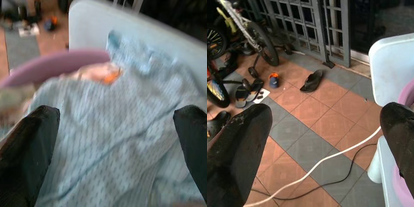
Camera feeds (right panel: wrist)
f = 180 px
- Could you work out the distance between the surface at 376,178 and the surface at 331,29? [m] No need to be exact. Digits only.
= 0.93
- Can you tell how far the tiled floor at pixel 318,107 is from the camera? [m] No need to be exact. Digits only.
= 1.11
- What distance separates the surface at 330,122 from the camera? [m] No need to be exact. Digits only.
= 1.03
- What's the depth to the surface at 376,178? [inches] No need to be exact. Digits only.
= 30
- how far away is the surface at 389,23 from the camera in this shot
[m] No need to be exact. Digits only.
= 1.01
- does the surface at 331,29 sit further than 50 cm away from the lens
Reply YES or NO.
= YES
